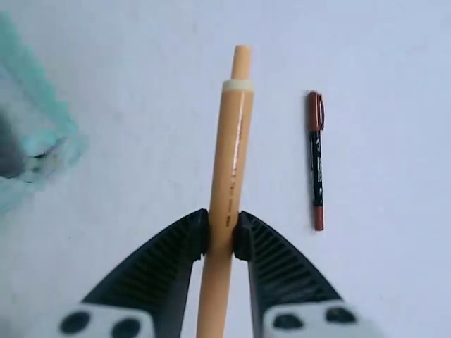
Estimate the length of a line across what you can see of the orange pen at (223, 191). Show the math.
Actual size: about 1.2 cm
Edge pixels: (211, 190), (241, 193)
Size in pixels = sqrt((241 - 211)^2 + (193 - 190)^2) = 30 px
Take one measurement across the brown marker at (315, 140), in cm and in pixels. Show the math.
Actual size: about 14.8 cm
Edge pixels: (315, 91), (315, 229)
Size in pixels = 229 - 91 = 138 px
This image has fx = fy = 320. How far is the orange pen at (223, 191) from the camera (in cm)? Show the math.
Depth = focal length * actual size / size in pixels = 320 * 1.2 / 30 = 12.8 cm
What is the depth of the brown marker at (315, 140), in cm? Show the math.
Depth = focal length * actual size / size in pixels = 320 * 14.8 / 138 = 34.3 cm
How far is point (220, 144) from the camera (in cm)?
12.7
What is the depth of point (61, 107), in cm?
29.0
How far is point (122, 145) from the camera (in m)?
0.30
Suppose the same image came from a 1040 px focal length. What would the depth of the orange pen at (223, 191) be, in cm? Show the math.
Depth = focal length * actual size / size in pixels = 1040 * 1.2 / 30 = 41.6 cm
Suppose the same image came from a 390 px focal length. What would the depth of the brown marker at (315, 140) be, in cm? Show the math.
Depth = focal length * actual size / size in pixels = 390 * 14.8 / 138 = 41.8 cm
